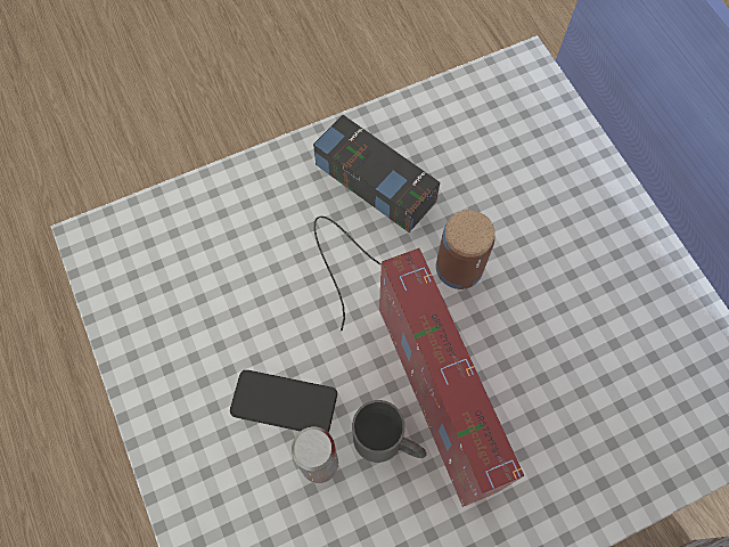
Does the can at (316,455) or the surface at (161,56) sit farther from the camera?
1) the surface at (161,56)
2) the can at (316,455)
1) the surface at (161,56)
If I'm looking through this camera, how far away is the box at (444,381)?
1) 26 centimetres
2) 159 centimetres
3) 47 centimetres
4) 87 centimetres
4) 87 centimetres
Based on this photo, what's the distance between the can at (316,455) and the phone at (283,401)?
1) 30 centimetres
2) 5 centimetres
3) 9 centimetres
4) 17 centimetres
4) 17 centimetres
